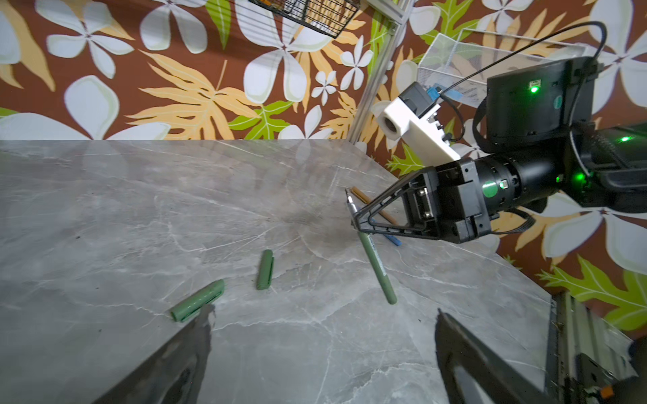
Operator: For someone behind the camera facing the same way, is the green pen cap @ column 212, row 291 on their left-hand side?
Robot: yes
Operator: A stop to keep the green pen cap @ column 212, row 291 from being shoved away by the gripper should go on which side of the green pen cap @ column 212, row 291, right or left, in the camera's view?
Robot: left
